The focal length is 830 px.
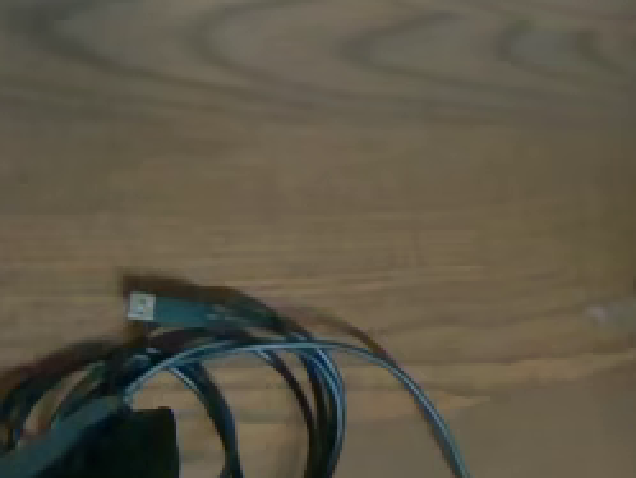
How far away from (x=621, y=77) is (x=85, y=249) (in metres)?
0.46

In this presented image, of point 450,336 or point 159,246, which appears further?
point 450,336

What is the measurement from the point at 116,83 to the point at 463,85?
24.6 centimetres

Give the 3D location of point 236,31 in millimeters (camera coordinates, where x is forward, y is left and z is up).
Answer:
(540, 51, 133)

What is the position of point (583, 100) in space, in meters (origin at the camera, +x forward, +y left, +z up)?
(0.650, -0.217, 0.112)

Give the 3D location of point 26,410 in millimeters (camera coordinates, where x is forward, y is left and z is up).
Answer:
(426, 131, -78)

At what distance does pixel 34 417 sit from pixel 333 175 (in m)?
0.21

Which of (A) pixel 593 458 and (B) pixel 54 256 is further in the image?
(A) pixel 593 458

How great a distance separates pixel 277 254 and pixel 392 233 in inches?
3.14

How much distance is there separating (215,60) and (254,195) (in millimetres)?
91

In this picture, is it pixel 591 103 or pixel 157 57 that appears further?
pixel 591 103

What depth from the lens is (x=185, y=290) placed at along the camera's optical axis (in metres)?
0.48

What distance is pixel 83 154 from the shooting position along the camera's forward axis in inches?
18.81

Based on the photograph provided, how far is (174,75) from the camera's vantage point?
515 mm

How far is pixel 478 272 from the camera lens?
554 mm

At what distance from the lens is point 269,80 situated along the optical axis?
0.54 metres

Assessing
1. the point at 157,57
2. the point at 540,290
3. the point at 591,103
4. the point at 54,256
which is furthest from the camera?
the point at 591,103

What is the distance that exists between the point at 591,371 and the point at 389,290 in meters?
0.16

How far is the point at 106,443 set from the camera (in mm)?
97

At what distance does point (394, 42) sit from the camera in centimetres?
59.0

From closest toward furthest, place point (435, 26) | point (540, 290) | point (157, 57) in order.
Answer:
point (157, 57) < point (540, 290) < point (435, 26)

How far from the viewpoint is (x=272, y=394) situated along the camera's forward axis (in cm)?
47.5

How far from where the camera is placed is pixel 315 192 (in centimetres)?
52.5
